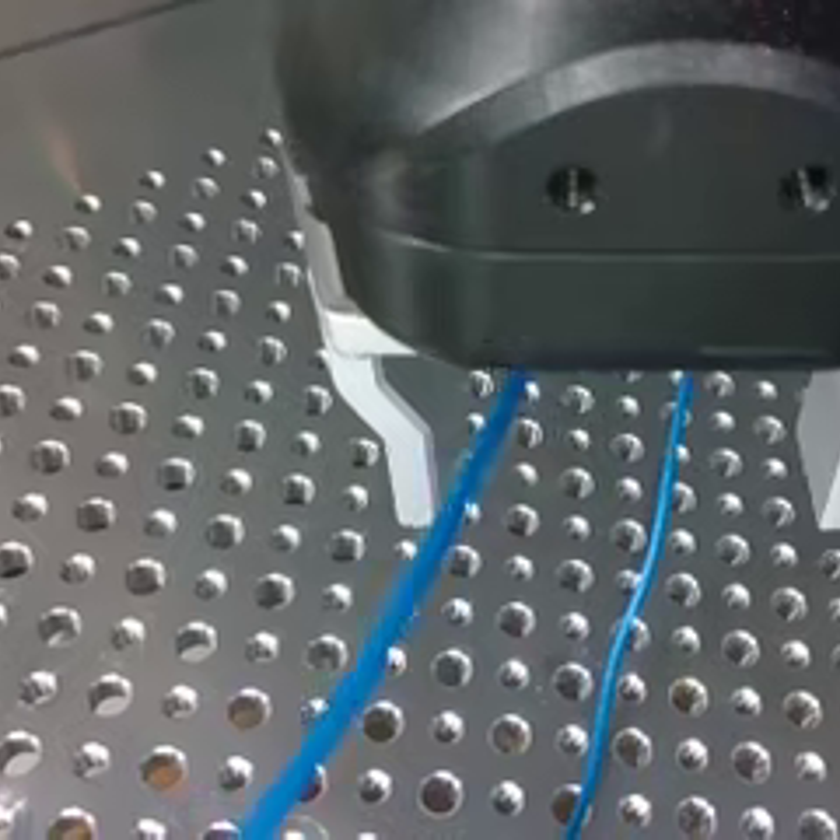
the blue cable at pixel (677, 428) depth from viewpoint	29.4 cm
